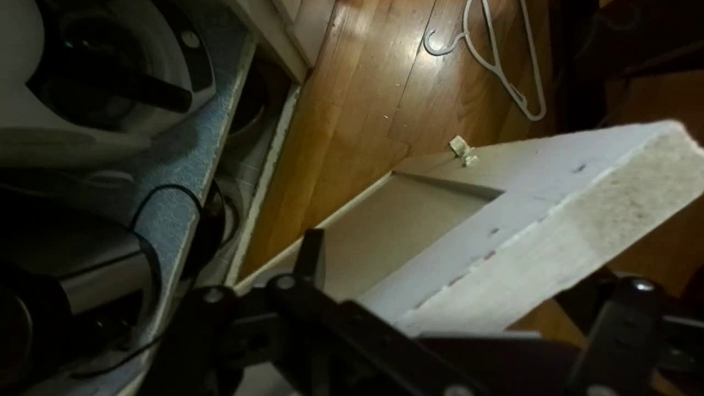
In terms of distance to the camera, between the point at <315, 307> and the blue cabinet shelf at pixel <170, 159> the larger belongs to the blue cabinet shelf at pixel <170, 159>.
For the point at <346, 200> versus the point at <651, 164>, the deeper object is the point at <346, 200>.
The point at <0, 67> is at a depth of 318 mm.
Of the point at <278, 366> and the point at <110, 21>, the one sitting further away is the point at <110, 21>.
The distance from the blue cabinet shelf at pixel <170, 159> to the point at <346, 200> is 423 mm.
